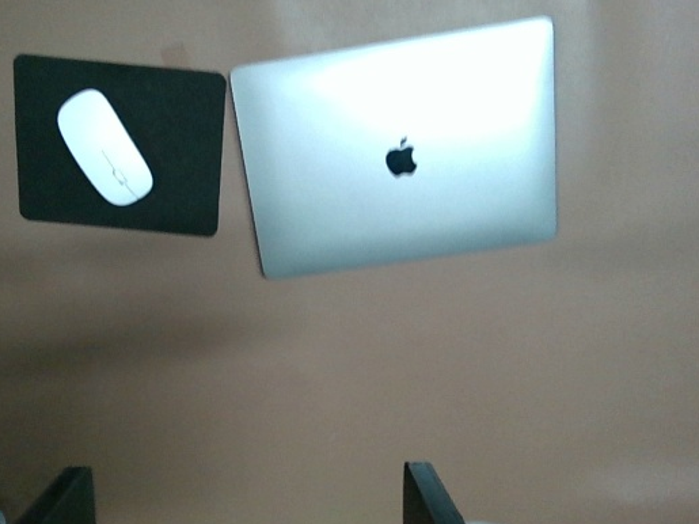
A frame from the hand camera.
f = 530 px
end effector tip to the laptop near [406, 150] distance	413 mm.
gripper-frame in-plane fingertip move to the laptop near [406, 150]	127 mm right; 155 mm up.
